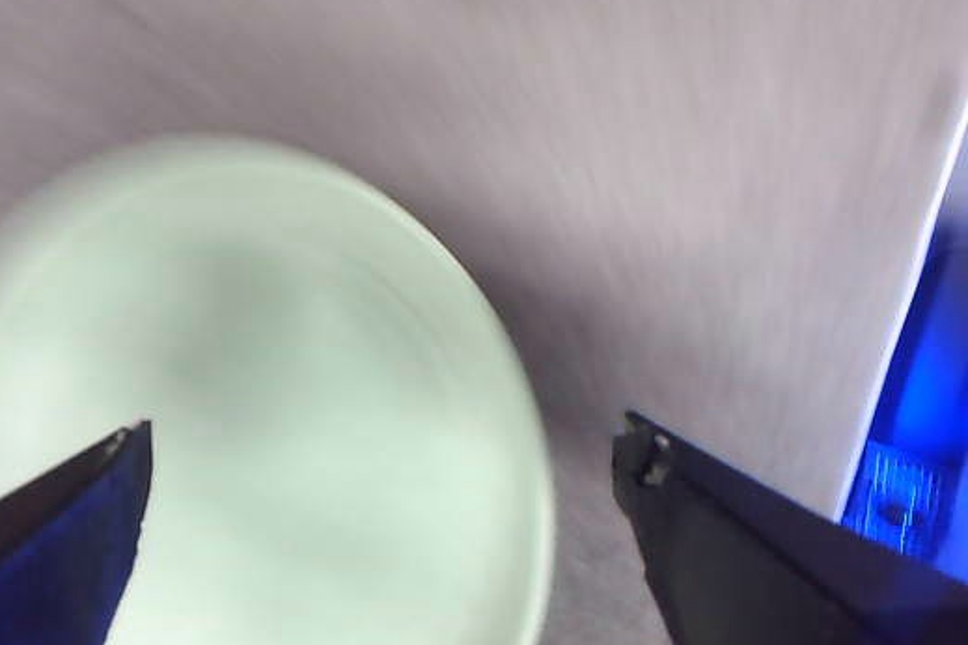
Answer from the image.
State the lateral offset of the green plate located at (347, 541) with respect to the gripper tips. Round it.
1 centimetre left
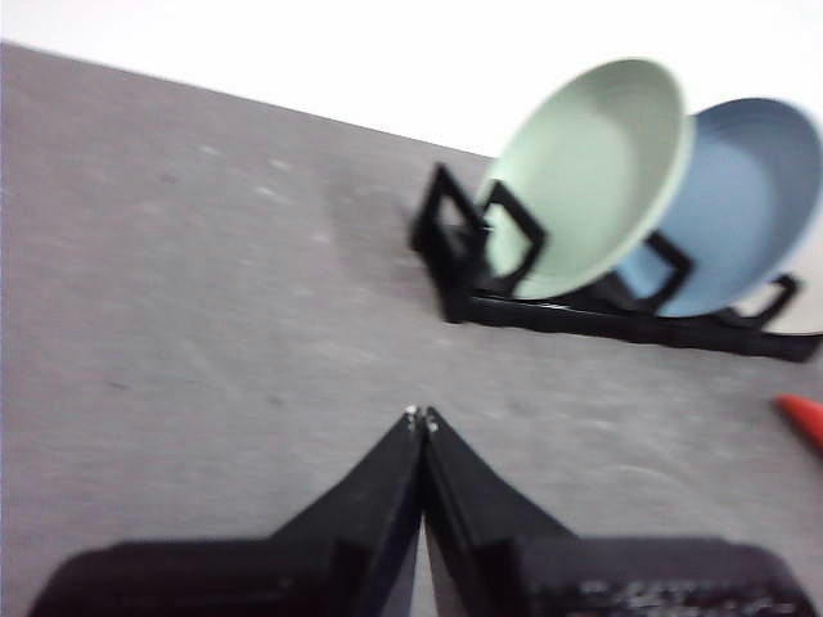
State the lateral offset of the black plate rack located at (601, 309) with respect to the gripper tips. Round it.
15 centimetres right
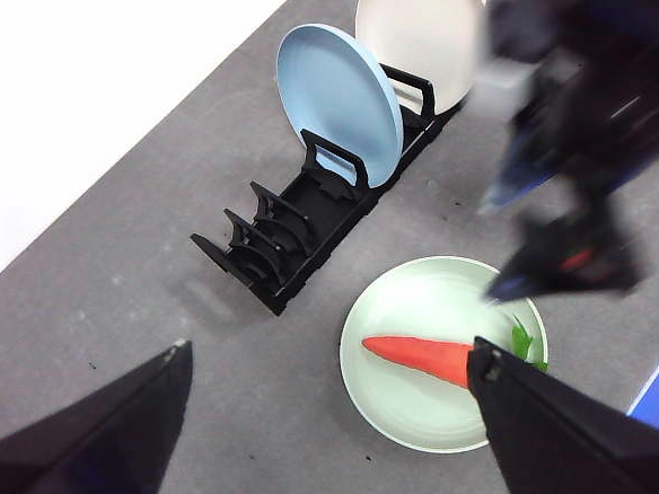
State the lateral offset of the carrot with respect to the gripper tips. Round it.
11 centimetres right
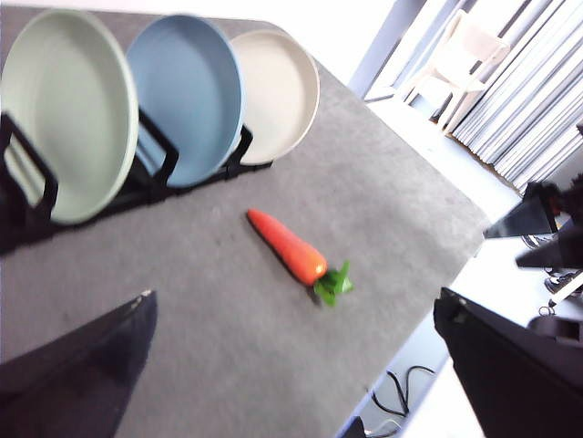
State the lateral offset of the black plate rack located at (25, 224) with respect to the gripper tips. Round it.
27 centimetres left
